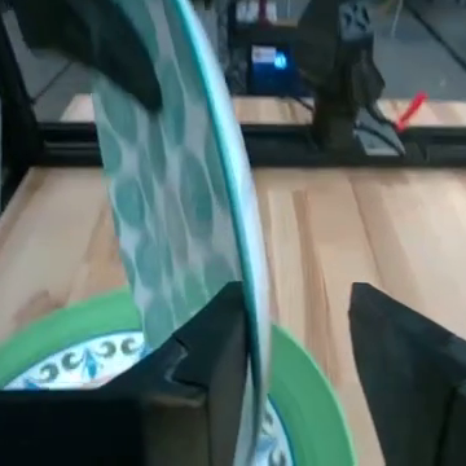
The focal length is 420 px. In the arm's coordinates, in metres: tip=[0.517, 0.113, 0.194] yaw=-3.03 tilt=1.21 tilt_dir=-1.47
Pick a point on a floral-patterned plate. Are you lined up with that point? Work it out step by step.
Floral-patterned plate: pixel (79, 347)
Where the gripper would land, going straight down: below the image
Error right in the image ~ -0.140 m
Error up in the image ~ 0.095 m
Image right, in the arm's axes = (cos(yaw), sin(yaw)) = (cos(-3.03), sin(-3.03)) = (-0.994, -0.111)
Image up, in the arm's axes = (-sin(yaw), cos(yaw)) = (0.111, -0.994)
Move = error right * image right + error up * image up = -0.140 * (-0.994, -0.111) + 0.095 * (0.111, -0.994) = (0.150, -0.079) m
Target = tip + move = (0.517, 0.113) + (0.150, -0.079) = (0.667, 0.034) m
Distance to move = sqrt(0.150**2 + (-0.079)**2) = 0.170 m
Lined up (within 0.02 m)? 0.170 >= 0.02, so no
